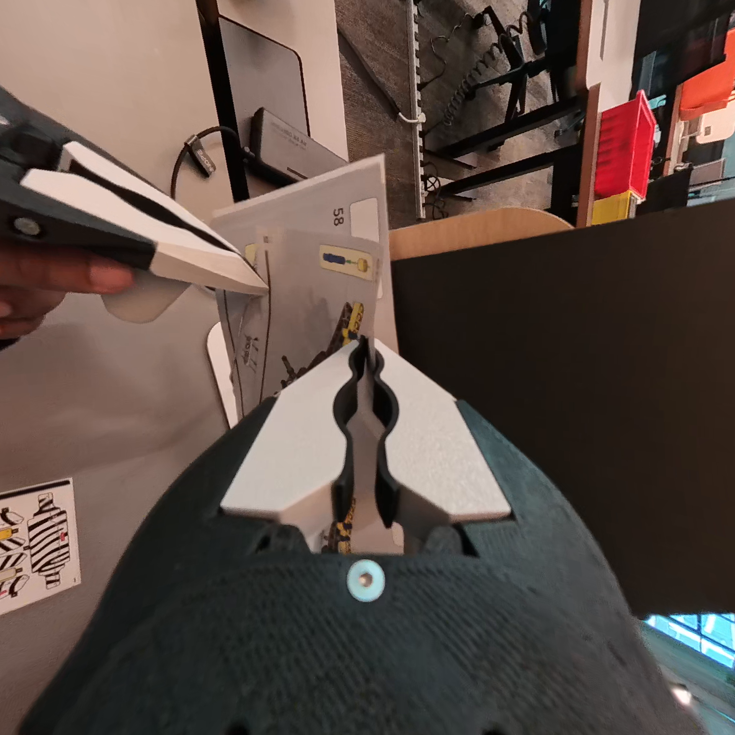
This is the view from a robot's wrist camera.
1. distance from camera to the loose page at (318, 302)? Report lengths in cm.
roughly 16.7 centimeters
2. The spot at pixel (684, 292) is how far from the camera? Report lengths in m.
roughly 0.139 meters
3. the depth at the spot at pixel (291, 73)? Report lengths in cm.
roughly 36.3 centimeters
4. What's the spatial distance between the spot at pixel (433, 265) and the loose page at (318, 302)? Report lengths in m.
roughly 0.063 meters
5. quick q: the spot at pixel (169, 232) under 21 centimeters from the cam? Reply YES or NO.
YES
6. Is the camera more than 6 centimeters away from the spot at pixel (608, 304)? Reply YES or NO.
YES
